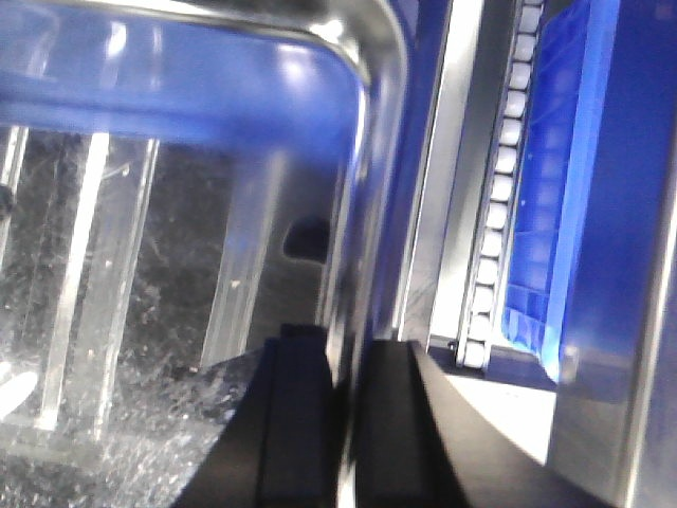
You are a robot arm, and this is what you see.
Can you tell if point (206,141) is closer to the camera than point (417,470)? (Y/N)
N

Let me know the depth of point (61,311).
Its depth is about 0.217 m.

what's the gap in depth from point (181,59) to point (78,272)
About 0.051 m.

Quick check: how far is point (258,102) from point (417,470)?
I'd say 0.138 m.

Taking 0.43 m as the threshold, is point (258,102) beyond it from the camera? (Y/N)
N

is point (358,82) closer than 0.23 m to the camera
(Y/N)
Y

